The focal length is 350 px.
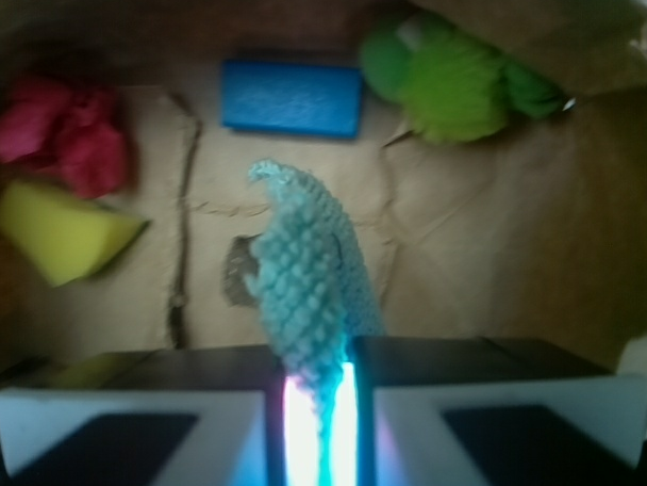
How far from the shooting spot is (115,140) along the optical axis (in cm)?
14.9

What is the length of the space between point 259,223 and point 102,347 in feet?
0.352

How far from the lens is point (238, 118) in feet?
0.514

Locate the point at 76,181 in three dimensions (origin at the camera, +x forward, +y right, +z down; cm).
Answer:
(13.7, -10.2, -2.6)

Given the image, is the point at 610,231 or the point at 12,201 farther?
the point at 12,201

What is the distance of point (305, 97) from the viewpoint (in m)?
0.153

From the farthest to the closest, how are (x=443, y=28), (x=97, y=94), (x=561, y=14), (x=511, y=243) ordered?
(x=511, y=243)
(x=97, y=94)
(x=443, y=28)
(x=561, y=14)

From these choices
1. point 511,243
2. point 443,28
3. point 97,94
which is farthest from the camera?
point 511,243

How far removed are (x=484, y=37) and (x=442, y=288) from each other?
0.116m

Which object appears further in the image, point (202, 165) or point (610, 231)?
point (202, 165)

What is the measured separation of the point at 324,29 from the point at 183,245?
12.1cm

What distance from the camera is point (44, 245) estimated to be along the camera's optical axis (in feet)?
0.491

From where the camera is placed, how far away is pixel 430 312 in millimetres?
181

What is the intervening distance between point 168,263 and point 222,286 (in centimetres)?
3.0

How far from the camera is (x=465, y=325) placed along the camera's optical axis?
0.181 metres

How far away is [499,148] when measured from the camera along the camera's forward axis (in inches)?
6.36

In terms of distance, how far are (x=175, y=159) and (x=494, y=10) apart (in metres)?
0.148

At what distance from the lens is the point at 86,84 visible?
0.437 feet

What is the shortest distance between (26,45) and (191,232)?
0.120 meters

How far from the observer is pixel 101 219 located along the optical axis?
0.150 metres

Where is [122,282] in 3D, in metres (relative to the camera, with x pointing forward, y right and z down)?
(0.176, -0.104, 0.021)

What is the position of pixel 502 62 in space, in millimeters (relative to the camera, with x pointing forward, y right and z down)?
(111, 58, -58)

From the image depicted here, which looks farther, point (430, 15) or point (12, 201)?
point (12, 201)
